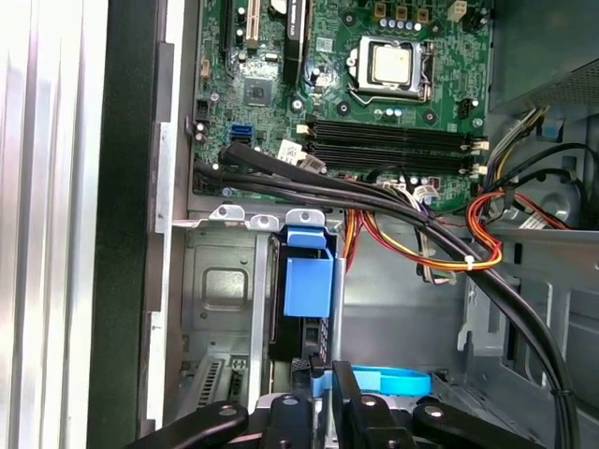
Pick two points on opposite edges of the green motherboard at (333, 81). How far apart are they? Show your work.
True size ~ 24.7 cm
Opposite edges: (197, 81), (487, 81)
Size in pixels = 487 - 197 = 290 px
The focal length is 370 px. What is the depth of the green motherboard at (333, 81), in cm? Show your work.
Distance from the camera = focal length * true size / size in pixels = 370 * 24.7 / 290 = 31.5 cm
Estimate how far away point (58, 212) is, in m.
0.302
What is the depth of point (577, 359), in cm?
22.1
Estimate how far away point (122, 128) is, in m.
0.138
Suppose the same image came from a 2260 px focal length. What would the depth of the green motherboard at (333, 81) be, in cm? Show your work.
Distance from the camera = focal length * true size / size in pixels = 2260 * 24.7 / 290 = 192.5 cm
